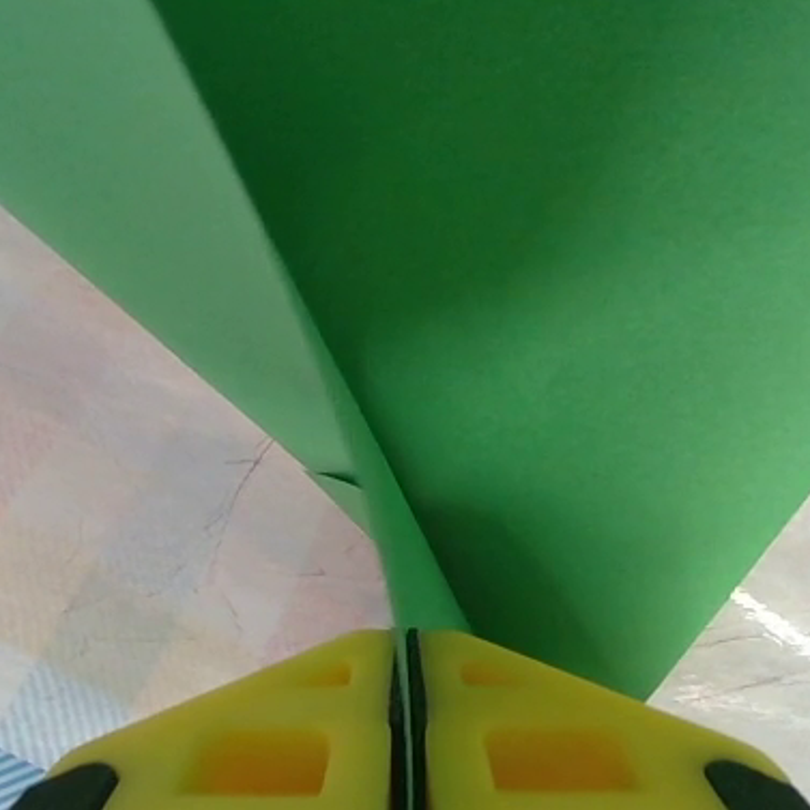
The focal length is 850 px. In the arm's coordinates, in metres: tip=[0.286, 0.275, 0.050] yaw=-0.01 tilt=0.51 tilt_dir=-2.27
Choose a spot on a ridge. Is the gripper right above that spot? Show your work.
Ridge: at (280, 286)
Going straight down, the gripper lands at: (476, 467)
Offset right in the picture ~ -0.027 m
Offset up in the picture ~ 0.021 m
Picture right, in the arm's axes = (cos(yaw), sin(yaw)) = (cos(-0.01), sin(-0.01)) = (1.000, -0.010)
Picture up, in the arm's axes = (-sin(yaw), cos(yaw)) = (0.010, 1.000)
Move = offset right * picture right + offset up * picture up = -0.027 * (1.000, -0.010) + 0.021 * (0.010, 1.000) = (-0.027, 0.021) m
New position = tip + move = (0.286, 0.275) + (-0.027, 0.021) = (0.259, 0.296) m
Distance to move = sqrt((-0.027)**2 + 0.021**2) = 0.034 m
Lined up (within 0.02 m)? 0.034 >= 0.02, so no
